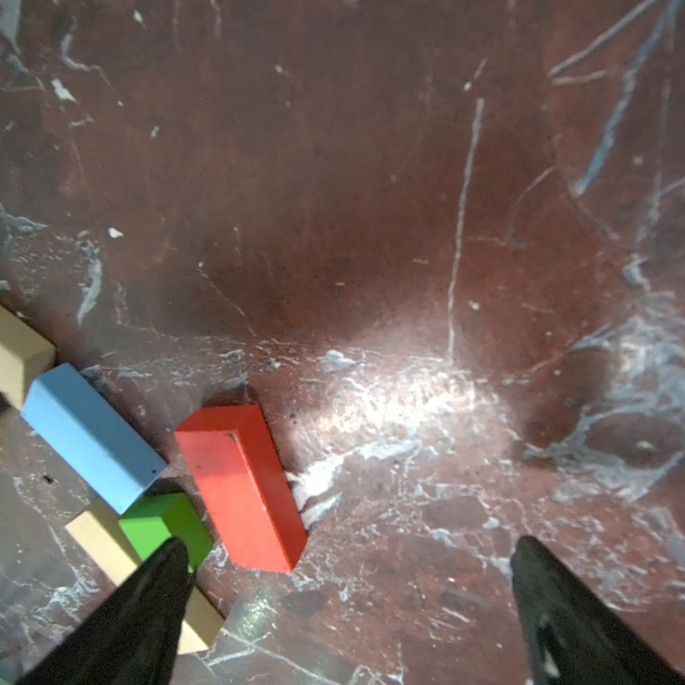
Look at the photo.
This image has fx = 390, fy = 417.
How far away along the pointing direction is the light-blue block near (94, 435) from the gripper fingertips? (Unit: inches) 2.4 inches
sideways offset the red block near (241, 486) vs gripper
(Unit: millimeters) left 39 millimeters
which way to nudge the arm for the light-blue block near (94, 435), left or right left
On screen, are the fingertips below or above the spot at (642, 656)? above
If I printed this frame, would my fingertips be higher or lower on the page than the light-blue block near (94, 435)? lower
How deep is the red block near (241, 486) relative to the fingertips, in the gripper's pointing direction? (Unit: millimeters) 36 millimeters
